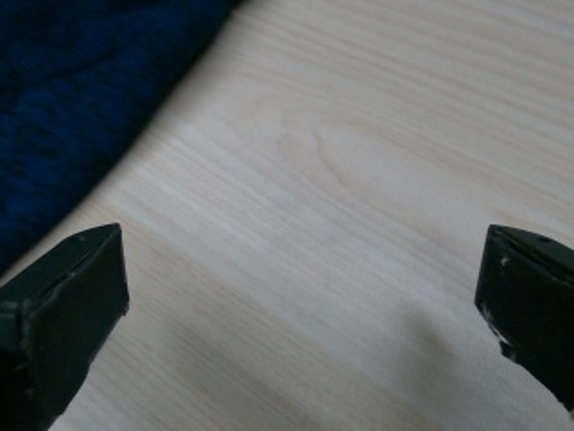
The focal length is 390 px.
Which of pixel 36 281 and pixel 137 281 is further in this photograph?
pixel 137 281

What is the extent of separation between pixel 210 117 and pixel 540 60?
143mm

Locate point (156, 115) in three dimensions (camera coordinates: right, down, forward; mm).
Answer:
(-52, -40, 153)

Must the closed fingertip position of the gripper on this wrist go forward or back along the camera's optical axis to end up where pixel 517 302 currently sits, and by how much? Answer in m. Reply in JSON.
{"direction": "back", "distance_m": 0.033}

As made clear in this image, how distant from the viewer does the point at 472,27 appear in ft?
0.595

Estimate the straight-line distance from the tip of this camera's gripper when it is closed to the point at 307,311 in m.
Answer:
0.021

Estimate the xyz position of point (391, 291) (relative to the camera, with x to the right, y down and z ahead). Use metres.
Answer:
(0.032, 0.023, 0.121)

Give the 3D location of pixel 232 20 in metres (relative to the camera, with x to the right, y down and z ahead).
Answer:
(-0.026, -0.092, 0.183)

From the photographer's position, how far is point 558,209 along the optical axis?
136 millimetres

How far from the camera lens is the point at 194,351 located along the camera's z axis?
4.36 inches

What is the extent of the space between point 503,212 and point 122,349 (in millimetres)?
129

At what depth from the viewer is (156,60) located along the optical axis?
0.149m

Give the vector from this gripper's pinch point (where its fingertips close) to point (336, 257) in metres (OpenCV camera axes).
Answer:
(0.013, 0.005, 0.013)

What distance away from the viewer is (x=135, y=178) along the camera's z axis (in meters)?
0.139

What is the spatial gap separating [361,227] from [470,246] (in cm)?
3.5

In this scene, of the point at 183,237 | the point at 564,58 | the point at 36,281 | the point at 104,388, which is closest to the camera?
the point at 36,281

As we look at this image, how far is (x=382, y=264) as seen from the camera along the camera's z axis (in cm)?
12.5

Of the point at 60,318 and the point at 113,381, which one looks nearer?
the point at 60,318

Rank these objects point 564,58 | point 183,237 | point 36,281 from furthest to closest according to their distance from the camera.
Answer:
point 564,58, point 183,237, point 36,281

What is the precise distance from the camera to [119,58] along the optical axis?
14.6 centimetres

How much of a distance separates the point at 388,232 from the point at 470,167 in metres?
0.042

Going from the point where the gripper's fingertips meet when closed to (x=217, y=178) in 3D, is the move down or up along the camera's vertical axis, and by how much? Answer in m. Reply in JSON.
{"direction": "up", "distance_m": 0.022}

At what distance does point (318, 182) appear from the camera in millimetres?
140

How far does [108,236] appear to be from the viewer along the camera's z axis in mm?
81

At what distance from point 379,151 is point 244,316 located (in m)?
0.078

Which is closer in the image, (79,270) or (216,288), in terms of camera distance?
(79,270)
